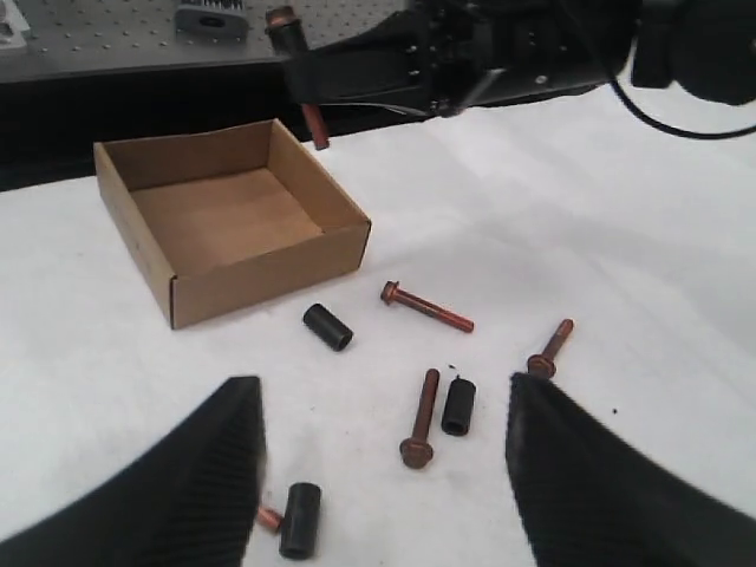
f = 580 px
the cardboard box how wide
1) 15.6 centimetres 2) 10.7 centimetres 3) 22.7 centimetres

1

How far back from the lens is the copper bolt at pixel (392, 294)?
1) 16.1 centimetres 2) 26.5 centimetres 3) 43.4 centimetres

3

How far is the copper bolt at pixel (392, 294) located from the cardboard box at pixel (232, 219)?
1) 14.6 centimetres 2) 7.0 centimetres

1

